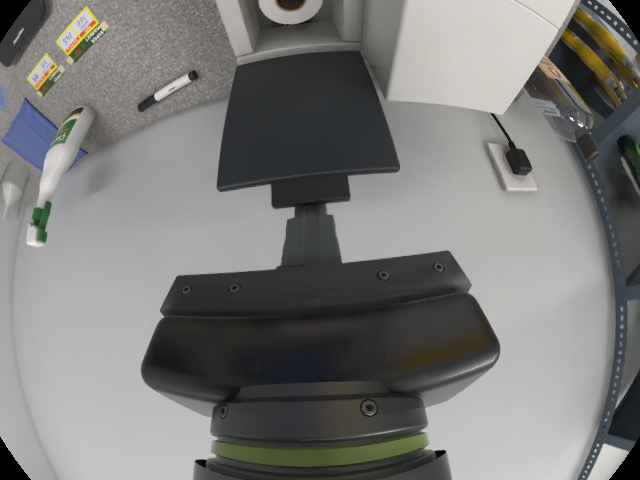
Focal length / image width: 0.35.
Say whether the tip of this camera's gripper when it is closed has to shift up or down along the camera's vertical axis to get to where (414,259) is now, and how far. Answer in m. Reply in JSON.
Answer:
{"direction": "down", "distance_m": 0.030}

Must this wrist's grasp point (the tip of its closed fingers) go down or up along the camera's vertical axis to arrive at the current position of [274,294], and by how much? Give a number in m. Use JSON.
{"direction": "down", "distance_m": 0.040}

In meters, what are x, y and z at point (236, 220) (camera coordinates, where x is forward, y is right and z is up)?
(0.255, -0.099, 0.023)

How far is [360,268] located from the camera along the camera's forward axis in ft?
0.248

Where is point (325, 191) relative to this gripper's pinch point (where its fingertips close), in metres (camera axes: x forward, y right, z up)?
(-0.025, 0.010, 0.007)

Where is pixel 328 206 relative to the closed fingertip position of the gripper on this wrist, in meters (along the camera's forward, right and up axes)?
(0.092, 0.016, 0.015)

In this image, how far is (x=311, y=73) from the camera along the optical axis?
16.1cm

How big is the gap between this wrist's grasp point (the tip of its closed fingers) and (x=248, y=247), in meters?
0.116

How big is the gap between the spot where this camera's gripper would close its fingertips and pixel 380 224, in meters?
0.111

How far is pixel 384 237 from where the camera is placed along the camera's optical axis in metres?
0.241

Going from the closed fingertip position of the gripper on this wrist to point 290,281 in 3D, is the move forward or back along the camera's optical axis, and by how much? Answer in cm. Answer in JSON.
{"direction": "back", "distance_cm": 8.8}

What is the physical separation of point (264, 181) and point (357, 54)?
16.2cm

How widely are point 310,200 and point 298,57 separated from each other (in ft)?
0.511

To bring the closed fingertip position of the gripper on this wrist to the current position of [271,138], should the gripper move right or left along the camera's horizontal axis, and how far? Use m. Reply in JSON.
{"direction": "left", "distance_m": 0.028}

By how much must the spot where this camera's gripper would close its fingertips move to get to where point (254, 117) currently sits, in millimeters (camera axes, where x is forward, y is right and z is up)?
(-10, -44, 72)

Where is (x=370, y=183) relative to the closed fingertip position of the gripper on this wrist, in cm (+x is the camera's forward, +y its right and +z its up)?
(9.7, 6.6, 4.4)

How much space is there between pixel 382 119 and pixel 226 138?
4.63 inches

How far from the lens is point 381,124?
0.146 meters

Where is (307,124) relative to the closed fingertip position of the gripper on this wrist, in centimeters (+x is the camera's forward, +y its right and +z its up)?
(-1.4, -0.3, 6.0)

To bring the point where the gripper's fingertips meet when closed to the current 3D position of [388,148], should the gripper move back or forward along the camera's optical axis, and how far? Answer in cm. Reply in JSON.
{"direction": "back", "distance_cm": 2.1}
